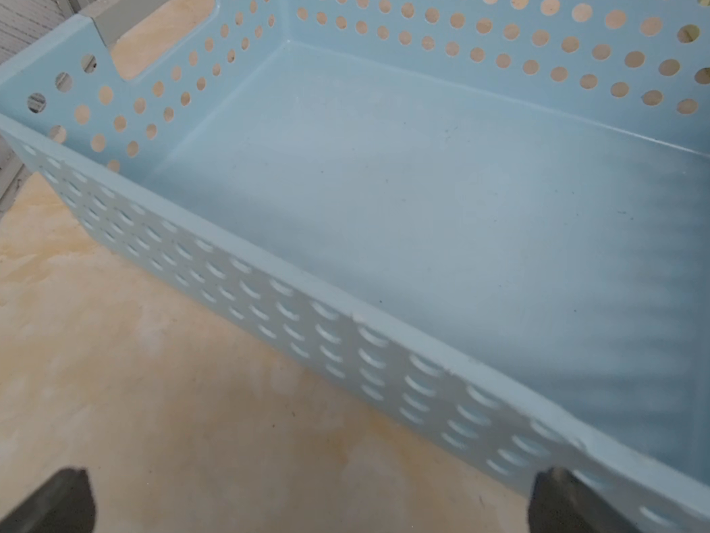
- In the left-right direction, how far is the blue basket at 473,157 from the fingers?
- 3.7 inches right or so.
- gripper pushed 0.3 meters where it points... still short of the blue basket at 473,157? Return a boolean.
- False
